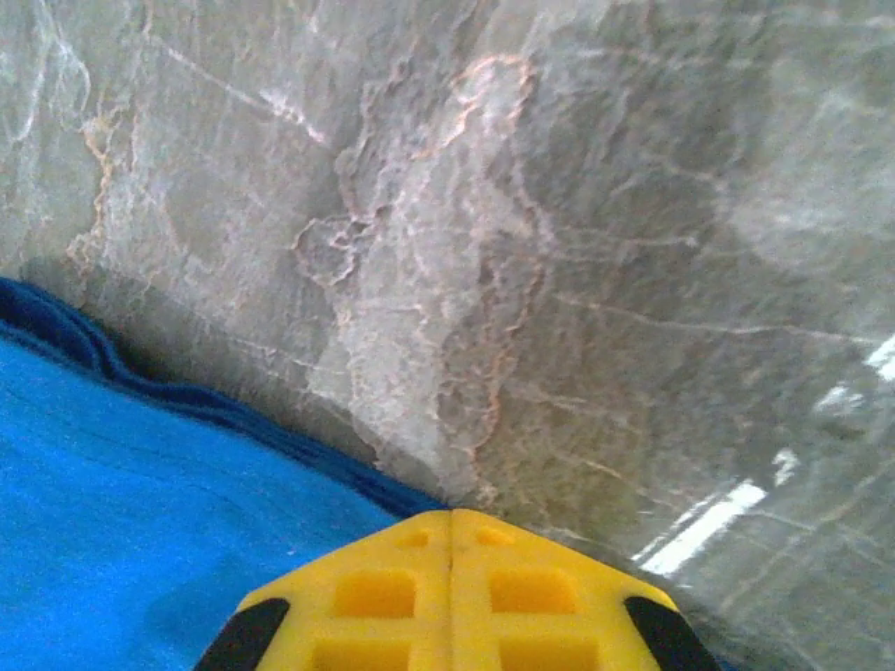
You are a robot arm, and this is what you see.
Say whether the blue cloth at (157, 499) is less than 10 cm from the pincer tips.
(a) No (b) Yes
(b) Yes
